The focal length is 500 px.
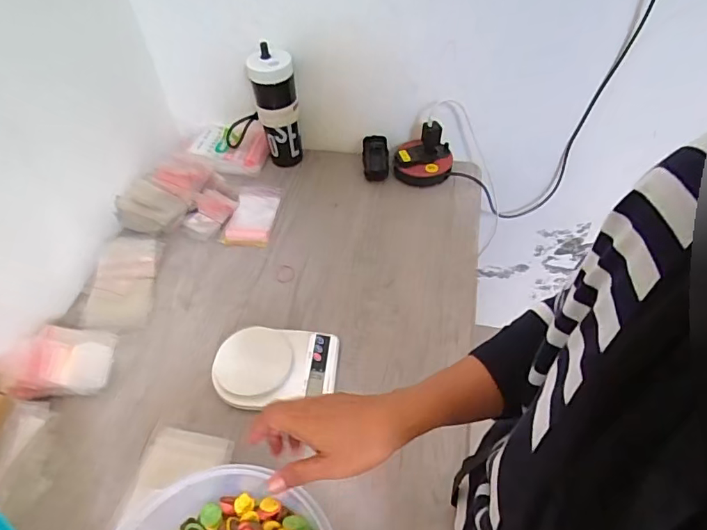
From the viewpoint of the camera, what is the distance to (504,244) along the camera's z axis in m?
1.234

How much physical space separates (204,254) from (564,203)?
0.781 metres

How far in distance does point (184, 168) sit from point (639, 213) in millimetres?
856

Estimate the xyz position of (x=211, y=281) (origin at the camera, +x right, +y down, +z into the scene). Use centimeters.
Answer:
(-25.2, 2.9, 88.1)

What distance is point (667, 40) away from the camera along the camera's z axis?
2.838 feet

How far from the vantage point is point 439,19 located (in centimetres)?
82.2

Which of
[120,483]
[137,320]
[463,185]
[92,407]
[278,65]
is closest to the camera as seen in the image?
[120,483]

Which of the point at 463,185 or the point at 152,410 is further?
the point at 463,185

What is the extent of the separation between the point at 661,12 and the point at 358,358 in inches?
30.01

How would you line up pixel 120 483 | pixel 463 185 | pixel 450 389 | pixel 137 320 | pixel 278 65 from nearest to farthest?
1. pixel 450 389
2. pixel 120 483
3. pixel 137 320
4. pixel 278 65
5. pixel 463 185

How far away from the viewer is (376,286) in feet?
2.809

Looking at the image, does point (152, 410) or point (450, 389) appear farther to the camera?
point (152, 410)

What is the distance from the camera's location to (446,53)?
3.011ft

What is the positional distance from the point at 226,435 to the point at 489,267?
883mm

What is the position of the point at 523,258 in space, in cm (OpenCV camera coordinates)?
(44.1, -1.7, 128.5)

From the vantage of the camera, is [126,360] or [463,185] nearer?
[126,360]

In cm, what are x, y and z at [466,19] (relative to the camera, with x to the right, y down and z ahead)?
(19.2, -41.7, 83.9)

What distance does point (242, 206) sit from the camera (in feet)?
3.164

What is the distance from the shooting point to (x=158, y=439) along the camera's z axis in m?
0.688

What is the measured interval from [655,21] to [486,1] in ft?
0.973

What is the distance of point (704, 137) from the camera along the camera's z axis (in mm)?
986

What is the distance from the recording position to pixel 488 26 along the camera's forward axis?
0.879 m

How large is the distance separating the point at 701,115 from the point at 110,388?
118.2 centimetres
